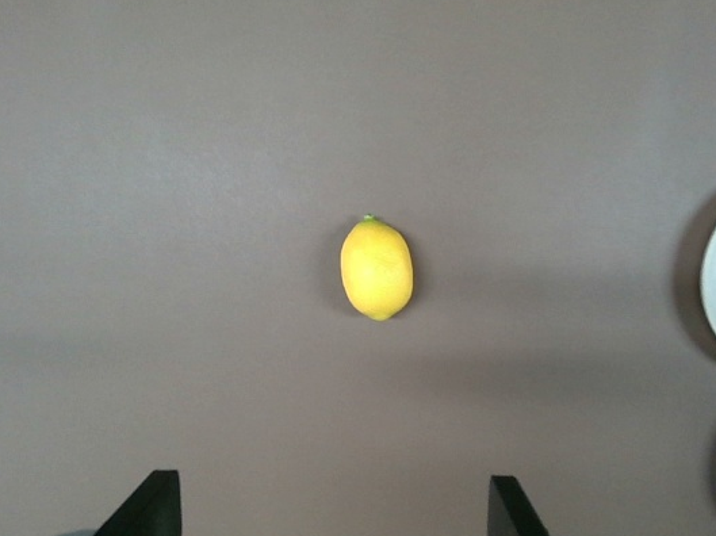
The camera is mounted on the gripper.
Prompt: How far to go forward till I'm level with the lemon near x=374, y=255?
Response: 28.9 cm.

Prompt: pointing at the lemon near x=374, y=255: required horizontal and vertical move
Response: 1.5 cm right, 7.7 cm up.

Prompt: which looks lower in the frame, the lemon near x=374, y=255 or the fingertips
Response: The fingertips.

